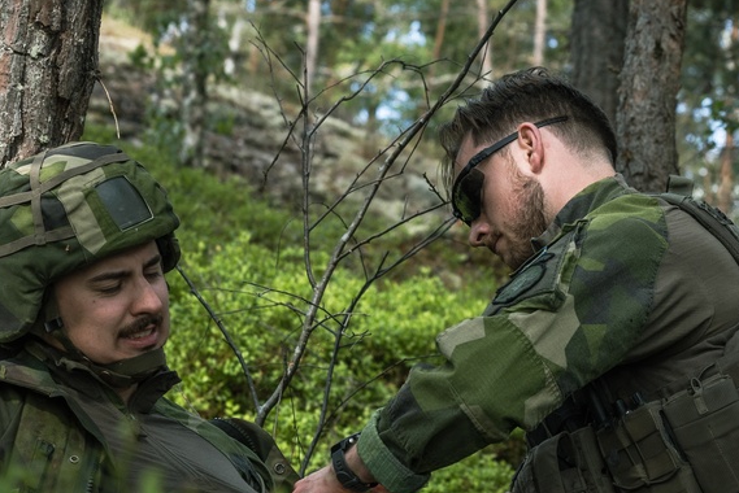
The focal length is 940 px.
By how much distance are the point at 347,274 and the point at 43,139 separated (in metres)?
4.87

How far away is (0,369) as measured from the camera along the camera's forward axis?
8.70 ft

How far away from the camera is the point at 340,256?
3596mm

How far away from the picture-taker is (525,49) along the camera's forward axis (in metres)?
27.7

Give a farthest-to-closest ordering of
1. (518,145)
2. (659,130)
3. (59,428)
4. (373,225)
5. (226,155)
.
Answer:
(226,155)
(373,225)
(659,130)
(518,145)
(59,428)

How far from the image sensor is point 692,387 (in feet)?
9.47

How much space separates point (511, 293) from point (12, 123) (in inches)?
75.1

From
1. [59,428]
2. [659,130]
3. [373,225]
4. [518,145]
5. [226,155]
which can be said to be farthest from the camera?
[226,155]

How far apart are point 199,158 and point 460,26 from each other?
14.9 meters

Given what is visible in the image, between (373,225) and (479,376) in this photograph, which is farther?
(373,225)

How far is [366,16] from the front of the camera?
26.7m

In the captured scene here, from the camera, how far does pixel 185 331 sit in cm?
623

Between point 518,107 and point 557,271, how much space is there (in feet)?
3.21

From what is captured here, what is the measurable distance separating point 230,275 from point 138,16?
73.8 ft

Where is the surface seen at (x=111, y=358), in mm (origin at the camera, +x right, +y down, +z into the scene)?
(-812, 354, 2931)

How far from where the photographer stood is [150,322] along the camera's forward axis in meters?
3.03

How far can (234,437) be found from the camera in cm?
347

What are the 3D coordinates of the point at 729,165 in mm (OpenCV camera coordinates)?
(8074, -1805, 21253)

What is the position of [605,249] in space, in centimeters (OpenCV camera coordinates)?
(71, 1, 284)

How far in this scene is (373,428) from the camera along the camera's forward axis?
2.82 meters

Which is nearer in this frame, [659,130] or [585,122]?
[585,122]

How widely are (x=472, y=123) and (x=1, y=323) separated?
6.00ft
